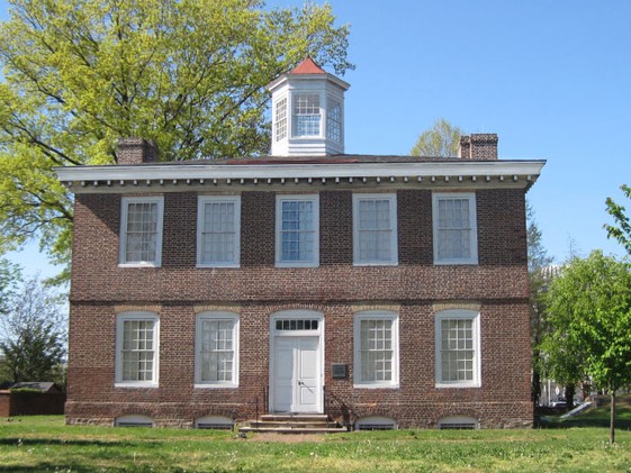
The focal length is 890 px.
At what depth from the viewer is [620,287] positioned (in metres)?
35.3

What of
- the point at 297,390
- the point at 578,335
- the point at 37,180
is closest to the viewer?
the point at 578,335

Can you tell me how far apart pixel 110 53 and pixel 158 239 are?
38.9 ft

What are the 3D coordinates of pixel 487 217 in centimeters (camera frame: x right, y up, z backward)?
(453, 50, -2359)

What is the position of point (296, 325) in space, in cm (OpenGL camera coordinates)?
(-51, -235, -2359)

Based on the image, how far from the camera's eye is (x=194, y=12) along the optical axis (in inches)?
1350

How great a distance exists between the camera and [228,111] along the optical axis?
3616cm

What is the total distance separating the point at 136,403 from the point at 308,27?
20134 mm

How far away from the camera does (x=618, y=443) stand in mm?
18406

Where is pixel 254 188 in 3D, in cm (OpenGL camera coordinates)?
(-163, 130, -2394)

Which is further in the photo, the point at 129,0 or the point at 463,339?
the point at 129,0

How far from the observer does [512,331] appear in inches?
915

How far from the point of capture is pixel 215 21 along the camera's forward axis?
34.4 metres

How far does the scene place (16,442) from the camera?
18087 mm

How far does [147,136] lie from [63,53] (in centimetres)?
444

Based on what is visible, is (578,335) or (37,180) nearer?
(578,335)

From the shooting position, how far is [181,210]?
2403cm

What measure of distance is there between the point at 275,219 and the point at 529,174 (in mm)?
6747

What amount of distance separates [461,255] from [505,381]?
3443 mm

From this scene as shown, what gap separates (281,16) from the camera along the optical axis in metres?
37.8

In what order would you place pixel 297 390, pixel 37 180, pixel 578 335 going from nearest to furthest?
pixel 578 335
pixel 297 390
pixel 37 180

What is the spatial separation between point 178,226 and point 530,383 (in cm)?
1014

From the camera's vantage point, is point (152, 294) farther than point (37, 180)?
No
